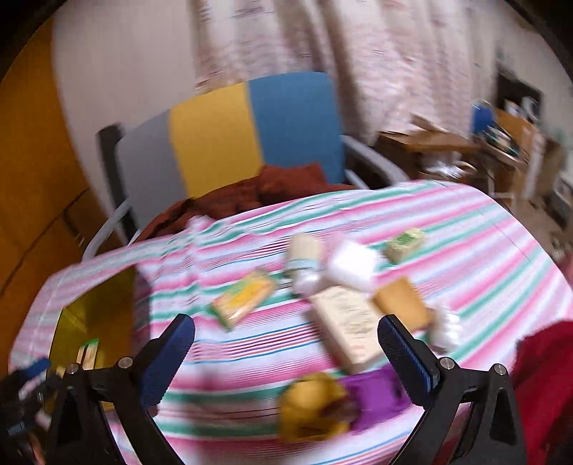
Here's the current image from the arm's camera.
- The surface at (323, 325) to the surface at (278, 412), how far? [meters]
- 0.113 meters
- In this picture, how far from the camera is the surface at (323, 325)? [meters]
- 0.235 meters
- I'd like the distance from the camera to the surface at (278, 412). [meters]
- 0.192 meters
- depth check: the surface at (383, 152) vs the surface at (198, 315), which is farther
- The surface at (383, 152)
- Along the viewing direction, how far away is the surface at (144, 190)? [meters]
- 0.918 meters
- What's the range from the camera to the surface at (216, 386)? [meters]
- 0.220 meters
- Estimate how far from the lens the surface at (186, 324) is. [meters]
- 0.097 meters
